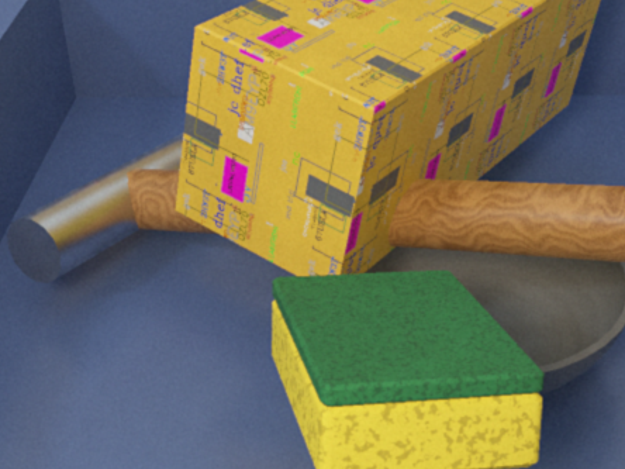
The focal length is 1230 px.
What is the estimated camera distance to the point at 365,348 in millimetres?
330

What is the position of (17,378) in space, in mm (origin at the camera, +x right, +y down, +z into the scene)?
(-107, 52, 453)

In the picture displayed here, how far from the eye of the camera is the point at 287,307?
362mm

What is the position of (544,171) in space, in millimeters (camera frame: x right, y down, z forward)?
(105, -29, 556)

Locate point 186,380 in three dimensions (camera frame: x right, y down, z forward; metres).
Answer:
(-0.045, 0.053, 0.446)

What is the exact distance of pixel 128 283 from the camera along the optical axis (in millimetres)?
499

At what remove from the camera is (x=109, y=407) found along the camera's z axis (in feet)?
1.432

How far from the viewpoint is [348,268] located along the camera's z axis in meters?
0.414

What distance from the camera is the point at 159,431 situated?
0.425 meters

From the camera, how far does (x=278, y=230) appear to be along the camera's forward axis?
16.43 inches

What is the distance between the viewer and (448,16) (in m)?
0.437

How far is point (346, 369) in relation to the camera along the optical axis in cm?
31.6
